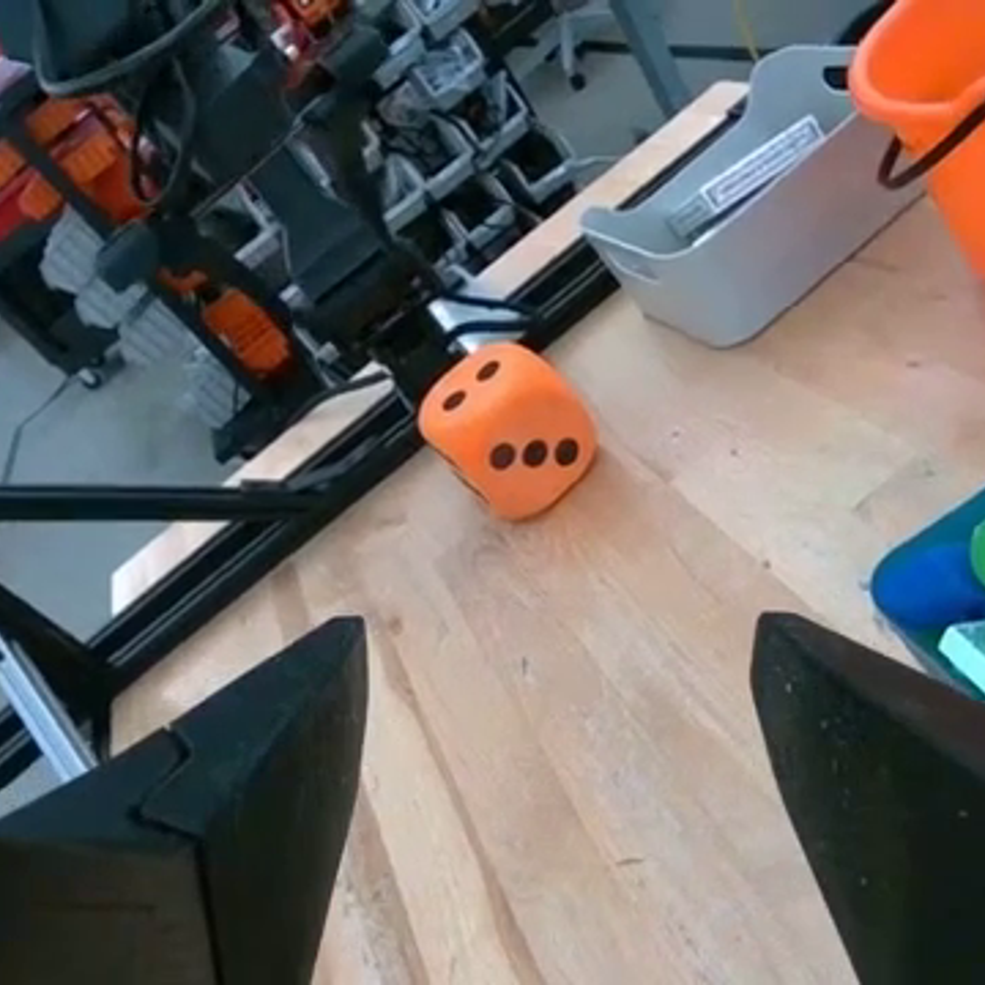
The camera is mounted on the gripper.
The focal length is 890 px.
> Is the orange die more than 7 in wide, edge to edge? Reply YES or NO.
NO
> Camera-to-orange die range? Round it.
20 in
